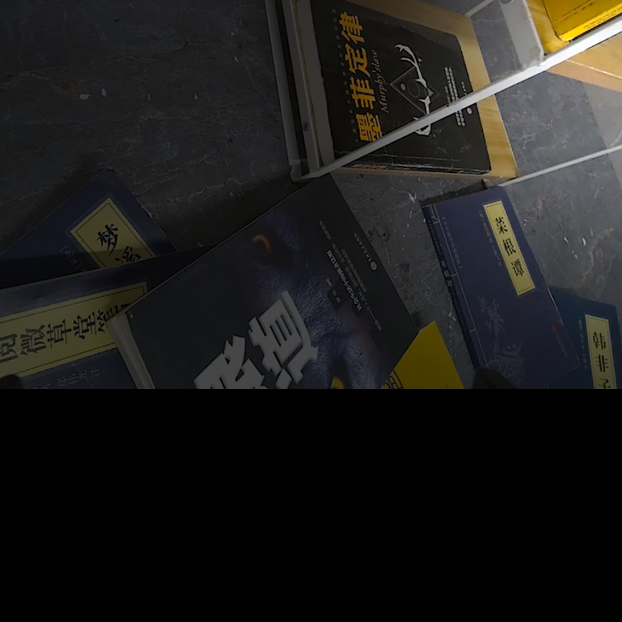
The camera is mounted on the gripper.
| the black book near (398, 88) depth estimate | 42 centimetres |
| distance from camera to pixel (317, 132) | 36 centimetres |
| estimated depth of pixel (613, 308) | 60 centimetres |
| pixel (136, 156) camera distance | 30 centimetres |
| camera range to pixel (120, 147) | 30 centimetres |
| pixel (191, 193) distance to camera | 32 centimetres |
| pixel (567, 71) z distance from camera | 27 centimetres |
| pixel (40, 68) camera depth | 27 centimetres |
